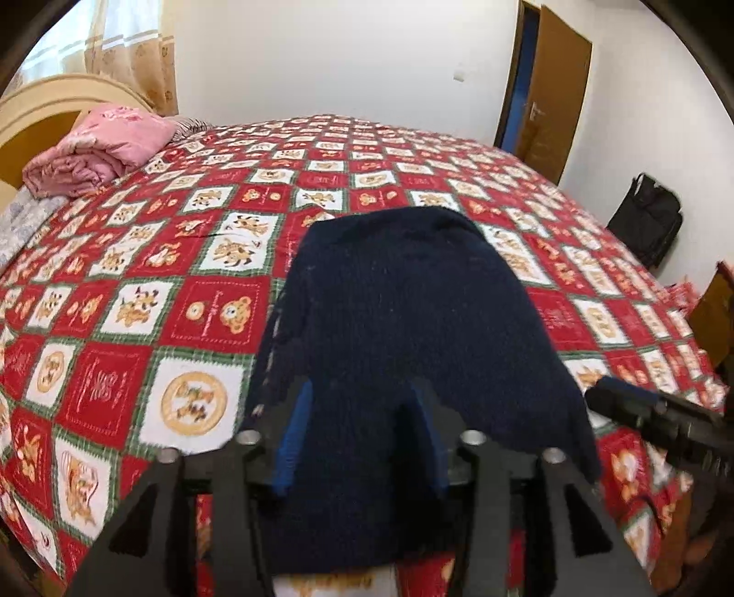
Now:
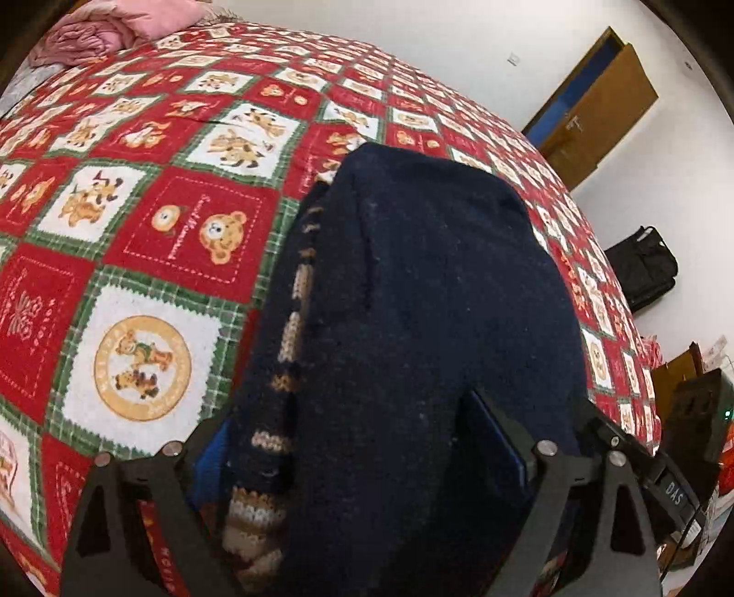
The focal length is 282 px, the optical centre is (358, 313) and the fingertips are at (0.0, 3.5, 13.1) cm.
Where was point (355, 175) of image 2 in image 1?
[301, 251]
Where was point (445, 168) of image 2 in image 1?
[379, 219]
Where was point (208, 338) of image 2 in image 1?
[236, 378]
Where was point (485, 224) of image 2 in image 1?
[423, 250]
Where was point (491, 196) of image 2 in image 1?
[424, 226]
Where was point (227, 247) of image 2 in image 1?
[240, 322]
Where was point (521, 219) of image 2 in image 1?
[466, 233]
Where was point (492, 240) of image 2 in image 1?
[430, 261]
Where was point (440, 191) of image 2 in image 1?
[375, 238]
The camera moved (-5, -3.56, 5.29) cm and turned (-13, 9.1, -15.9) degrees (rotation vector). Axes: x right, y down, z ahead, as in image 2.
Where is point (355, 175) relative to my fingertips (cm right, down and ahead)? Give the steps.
In image 1: (301, 251)
Lens distortion: small
Without the rotation = (301, 251) rotated by (13, -9.1, 15.9) degrees = (277, 153)
Shift in x = 277 − 355 = -78 px
Pixels from centre = 277 − 358 = -81 px
Depth = (focal length × move right − pixels from centre × move ahead) ÷ shift = (282 × (-5) − (-81) × 5.29) ÷ (-78) = (-1410 − (-428.49)) ÷ (-78) = -981.51 ÷ (-78) = 12.6 cm
Right of the camera ≈ -0.2 cm
Down from the camera ≈ -6.7 cm
From the fingertips = (right, down, depth) − fingertips = (-0.2, -6.7, 12.6) − (0.0, 3.5, 13.1) = (-0.2, -10.2, -0.5) cm
Between the fingers? no
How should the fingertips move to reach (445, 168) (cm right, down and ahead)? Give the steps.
In image 1: (379, 219)
Lens distortion: too large to triangulate
Depth ≈ 17.0 cm
Right of the camera ≈ 6.0 cm
Down from the camera ≈ -10.0 cm
From the fingertips = (right, down, depth) − fingertips = (6.0, -10.0, 17.0) − (0.0, 3.5, 13.1) = (6.0, -13.5, 3.9) cm
Between the fingers? no
